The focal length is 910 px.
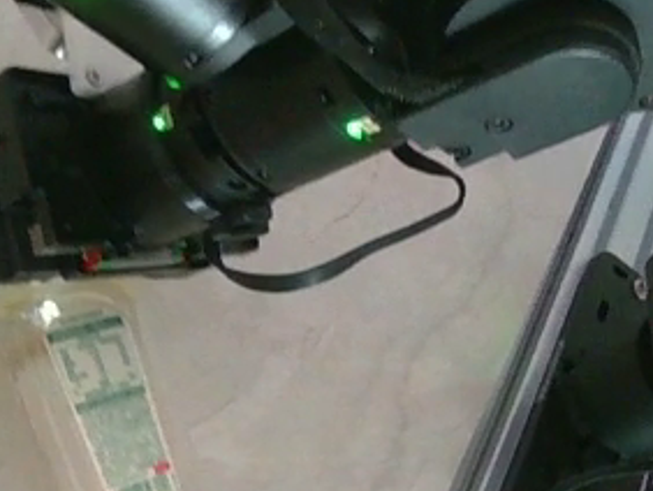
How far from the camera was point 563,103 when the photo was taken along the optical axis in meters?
0.21

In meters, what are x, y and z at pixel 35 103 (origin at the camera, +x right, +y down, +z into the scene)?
(-0.092, -0.045, 0.286)

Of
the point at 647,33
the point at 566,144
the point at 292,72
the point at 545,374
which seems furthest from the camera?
the point at 566,144

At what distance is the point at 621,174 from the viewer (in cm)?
60.5

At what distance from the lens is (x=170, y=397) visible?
394 millimetres

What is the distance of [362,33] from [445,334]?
0.941 ft

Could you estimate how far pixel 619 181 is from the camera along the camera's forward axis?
0.60 m

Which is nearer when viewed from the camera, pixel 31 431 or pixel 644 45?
pixel 644 45

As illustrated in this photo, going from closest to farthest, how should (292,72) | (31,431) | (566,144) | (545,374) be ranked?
(292,72), (31,431), (545,374), (566,144)

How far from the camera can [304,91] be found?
24.2cm

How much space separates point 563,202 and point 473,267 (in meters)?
0.10

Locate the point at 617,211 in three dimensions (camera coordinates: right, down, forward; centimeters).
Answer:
(18.6, -2.1, 58.7)

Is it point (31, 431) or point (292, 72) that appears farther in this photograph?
point (31, 431)

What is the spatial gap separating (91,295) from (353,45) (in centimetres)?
16.7

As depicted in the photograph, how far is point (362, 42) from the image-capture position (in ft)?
0.69

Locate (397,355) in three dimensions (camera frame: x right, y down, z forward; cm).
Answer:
(3.5, 5.6, 45.9)

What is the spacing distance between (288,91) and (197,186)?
0.158ft

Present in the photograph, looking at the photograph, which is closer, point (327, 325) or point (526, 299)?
point (327, 325)

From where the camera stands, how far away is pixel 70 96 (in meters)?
0.30

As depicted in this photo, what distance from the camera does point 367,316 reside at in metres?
0.46

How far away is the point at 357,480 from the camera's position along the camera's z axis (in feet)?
1.37

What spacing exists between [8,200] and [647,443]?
31.8cm

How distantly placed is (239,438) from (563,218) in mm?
266
